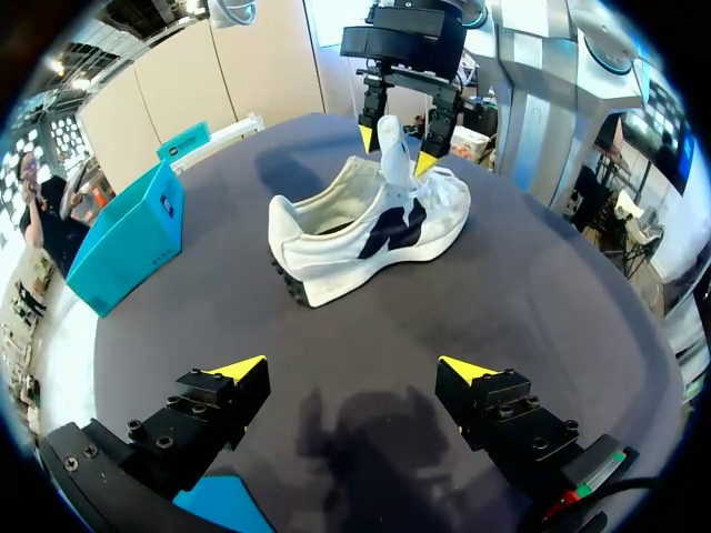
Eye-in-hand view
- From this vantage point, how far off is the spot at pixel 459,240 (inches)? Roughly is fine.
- 12 inches
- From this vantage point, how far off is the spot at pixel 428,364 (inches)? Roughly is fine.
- 8 inches
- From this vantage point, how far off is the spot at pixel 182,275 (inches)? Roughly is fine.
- 13 inches
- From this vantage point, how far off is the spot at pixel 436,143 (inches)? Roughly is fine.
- 8 inches
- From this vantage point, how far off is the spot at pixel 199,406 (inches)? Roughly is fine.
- 2 inches
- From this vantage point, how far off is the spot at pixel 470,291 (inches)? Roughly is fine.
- 10 inches
